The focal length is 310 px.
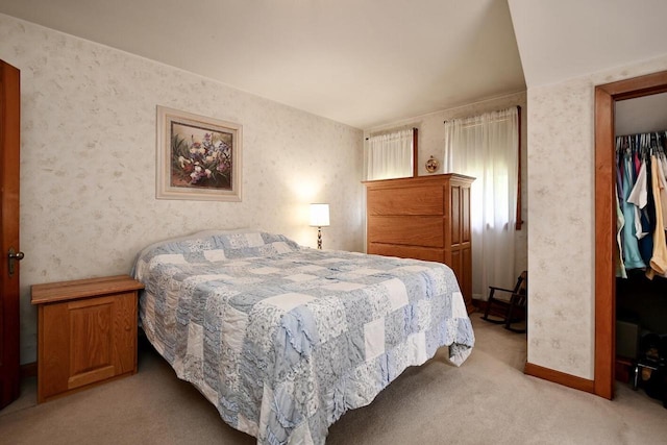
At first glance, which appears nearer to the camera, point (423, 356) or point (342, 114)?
point (423, 356)

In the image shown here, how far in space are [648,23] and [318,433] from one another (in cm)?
271

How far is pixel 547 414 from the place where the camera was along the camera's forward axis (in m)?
1.84

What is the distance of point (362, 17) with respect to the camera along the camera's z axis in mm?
2201

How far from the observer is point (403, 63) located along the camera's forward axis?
2867 mm

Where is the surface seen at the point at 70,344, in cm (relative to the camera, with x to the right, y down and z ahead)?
(-171, 79, 204)

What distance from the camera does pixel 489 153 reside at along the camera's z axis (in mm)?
3834

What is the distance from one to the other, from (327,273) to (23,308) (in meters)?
2.23

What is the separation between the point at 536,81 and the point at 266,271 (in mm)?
2345

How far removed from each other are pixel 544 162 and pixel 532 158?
0.27ft

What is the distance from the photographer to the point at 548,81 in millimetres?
2191

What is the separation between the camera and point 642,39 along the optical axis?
181cm

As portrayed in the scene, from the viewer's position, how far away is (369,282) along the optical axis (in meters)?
1.82

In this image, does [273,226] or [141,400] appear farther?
[273,226]

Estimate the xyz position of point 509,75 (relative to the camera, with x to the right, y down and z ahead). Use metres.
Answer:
(1.76, -1.47, 3.15)

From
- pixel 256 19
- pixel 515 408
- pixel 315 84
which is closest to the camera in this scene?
pixel 515 408

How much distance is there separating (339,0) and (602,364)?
2.89 m

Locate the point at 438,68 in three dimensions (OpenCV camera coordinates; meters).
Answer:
(0.99, -1.46, 2.98)

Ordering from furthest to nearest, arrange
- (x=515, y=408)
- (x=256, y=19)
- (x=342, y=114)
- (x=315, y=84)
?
1. (x=342, y=114)
2. (x=315, y=84)
3. (x=256, y=19)
4. (x=515, y=408)

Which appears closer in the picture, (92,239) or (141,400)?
(141,400)

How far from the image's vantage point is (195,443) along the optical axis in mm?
1587

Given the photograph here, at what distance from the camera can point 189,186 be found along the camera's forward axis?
3.12 meters

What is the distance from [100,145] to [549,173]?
348 centimetres
